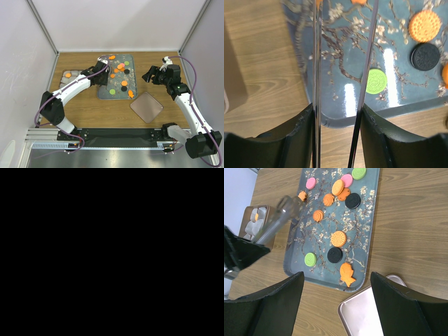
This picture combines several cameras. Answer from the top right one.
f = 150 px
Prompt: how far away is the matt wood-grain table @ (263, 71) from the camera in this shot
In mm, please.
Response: 273 millimetres.

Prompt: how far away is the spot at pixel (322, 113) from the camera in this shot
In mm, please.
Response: 285 millimetres.

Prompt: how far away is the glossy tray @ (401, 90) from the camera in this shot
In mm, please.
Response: 274 millimetres.

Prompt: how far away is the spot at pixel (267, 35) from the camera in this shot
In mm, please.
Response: 261 millimetres.

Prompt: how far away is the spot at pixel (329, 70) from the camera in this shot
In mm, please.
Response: 267 millimetres.

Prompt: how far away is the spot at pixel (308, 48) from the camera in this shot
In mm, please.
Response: 260 millimetres.

